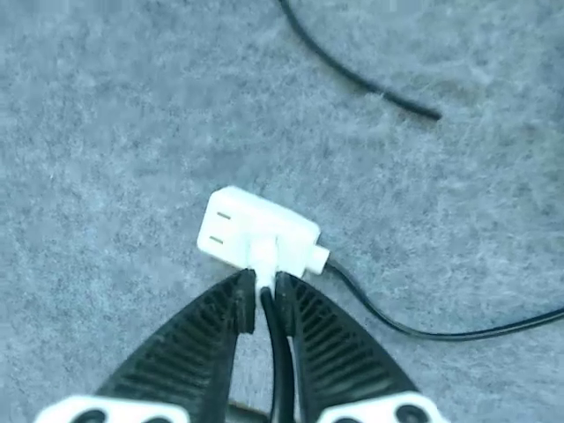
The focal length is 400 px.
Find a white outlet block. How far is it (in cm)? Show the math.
Position in the image: (231, 226)
Endpoints: (205, 214), (324, 264)
Span in pixels = √((324 - 205)² + (264 - 214)²) = 129 px
True span ≈ 5.7 cm
Distance from the camera = focal length × true span / span in pixels = 400 × 5.7 / 129 = 17.7 cm
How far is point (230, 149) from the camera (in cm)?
18.7
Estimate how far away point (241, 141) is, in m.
0.185
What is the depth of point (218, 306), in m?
0.107
